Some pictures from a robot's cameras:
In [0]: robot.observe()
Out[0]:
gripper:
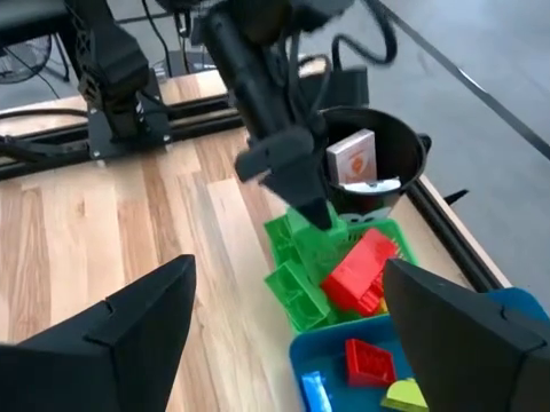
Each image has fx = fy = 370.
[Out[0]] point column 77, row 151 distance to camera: 558 mm
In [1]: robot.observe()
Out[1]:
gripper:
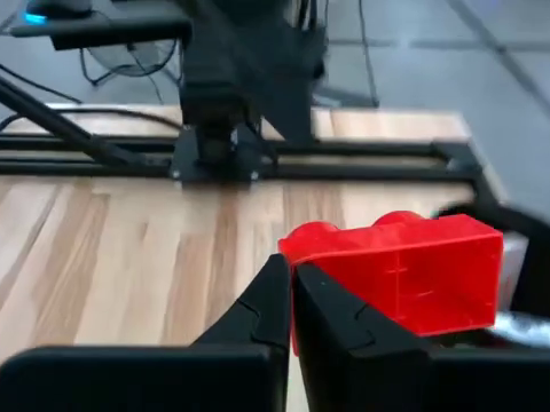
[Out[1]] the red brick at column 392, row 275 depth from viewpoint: 100 mm
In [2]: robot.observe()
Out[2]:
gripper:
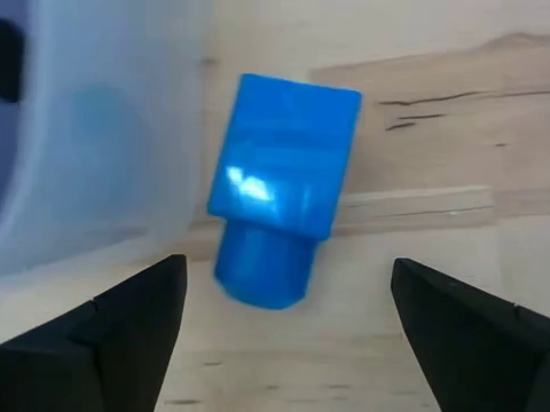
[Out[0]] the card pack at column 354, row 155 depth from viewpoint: 490 mm
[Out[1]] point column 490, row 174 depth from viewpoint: 542 mm
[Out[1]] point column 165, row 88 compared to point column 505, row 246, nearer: Point column 505, row 246
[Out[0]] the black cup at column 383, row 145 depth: 497 mm
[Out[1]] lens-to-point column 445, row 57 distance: 2679 mm
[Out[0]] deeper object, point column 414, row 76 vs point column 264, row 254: Point column 414, row 76
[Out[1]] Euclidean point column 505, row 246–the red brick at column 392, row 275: 328 mm
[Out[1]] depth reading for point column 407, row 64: 2582 mm
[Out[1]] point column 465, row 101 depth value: 2312 mm
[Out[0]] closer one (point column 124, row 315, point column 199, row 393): Point column 124, row 315
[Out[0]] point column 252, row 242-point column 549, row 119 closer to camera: Point column 252, row 242
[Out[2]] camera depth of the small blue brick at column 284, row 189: 94 mm
